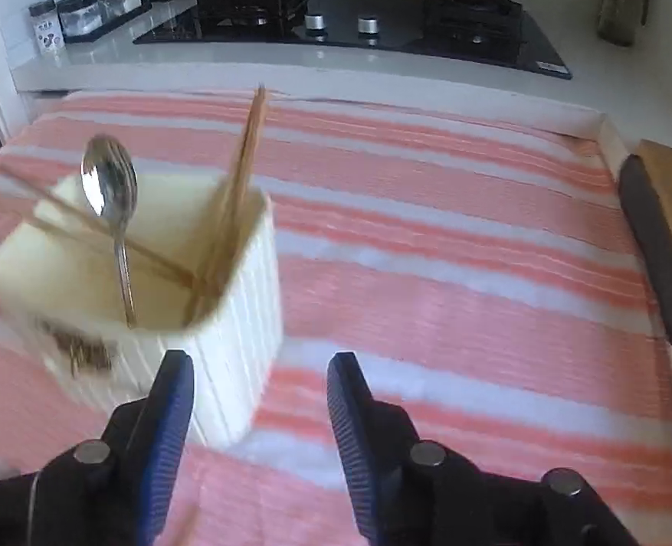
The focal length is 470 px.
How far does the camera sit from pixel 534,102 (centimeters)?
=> Around 57.3 cm.
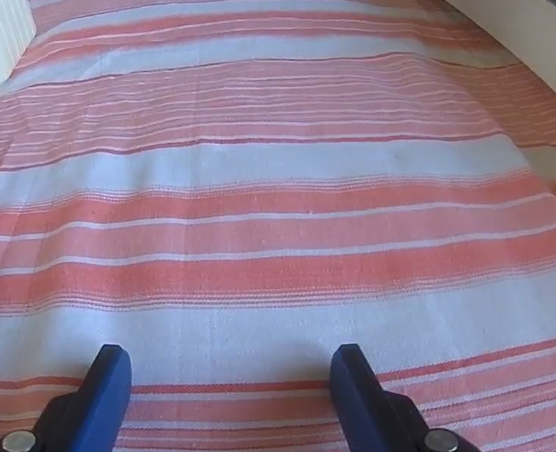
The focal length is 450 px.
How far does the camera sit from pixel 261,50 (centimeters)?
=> Around 26.0 cm.
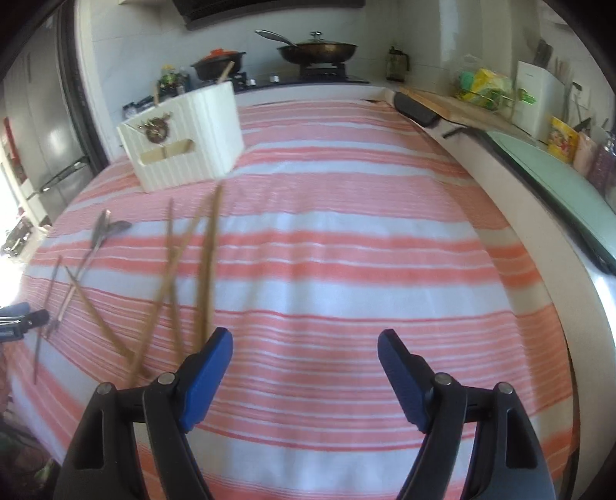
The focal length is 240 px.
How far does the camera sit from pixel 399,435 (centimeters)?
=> Around 9.7 cm.
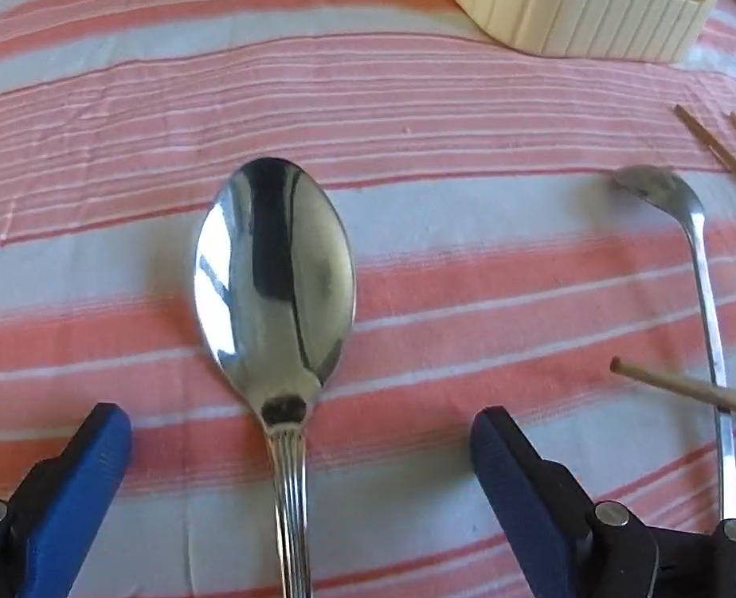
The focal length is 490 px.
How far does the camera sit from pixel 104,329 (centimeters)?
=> Around 11.8 cm.
